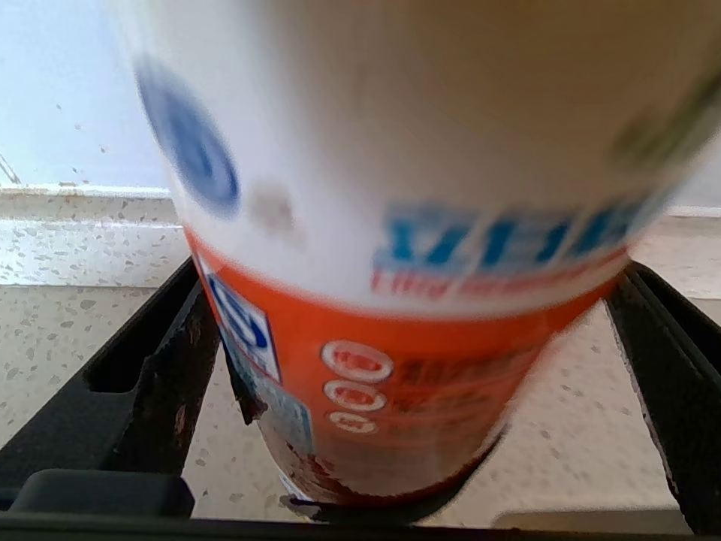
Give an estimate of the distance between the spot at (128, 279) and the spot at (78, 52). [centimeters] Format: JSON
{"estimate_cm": 9.3}
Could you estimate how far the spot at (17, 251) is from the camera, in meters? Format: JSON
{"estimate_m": 0.191}
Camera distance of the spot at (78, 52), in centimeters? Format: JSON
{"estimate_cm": 14.6}
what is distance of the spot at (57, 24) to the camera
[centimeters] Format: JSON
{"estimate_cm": 14.1}
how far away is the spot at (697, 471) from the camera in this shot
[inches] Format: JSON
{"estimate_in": 2.3}
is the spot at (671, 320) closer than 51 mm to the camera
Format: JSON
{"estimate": false}
